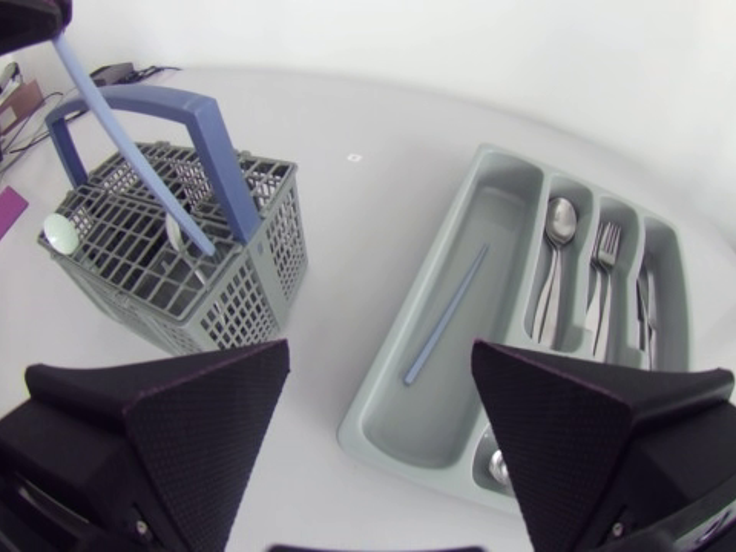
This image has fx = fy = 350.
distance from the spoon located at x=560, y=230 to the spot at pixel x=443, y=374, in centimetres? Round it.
22

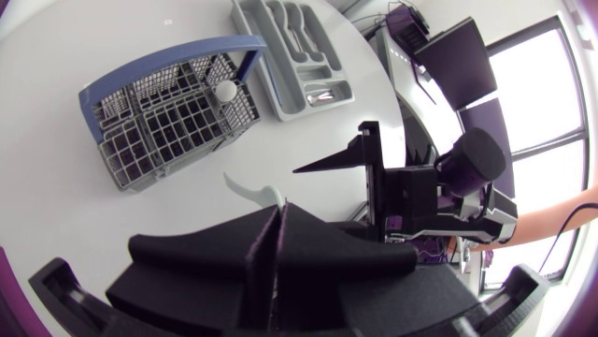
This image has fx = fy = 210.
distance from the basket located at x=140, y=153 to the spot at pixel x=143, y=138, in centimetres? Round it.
2

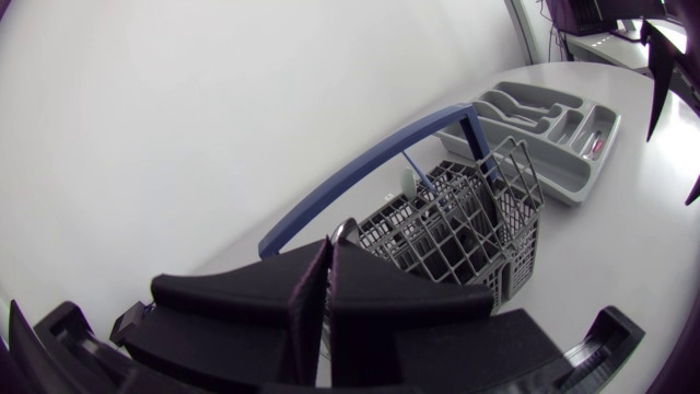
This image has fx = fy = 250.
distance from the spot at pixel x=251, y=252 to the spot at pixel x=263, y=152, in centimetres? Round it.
27

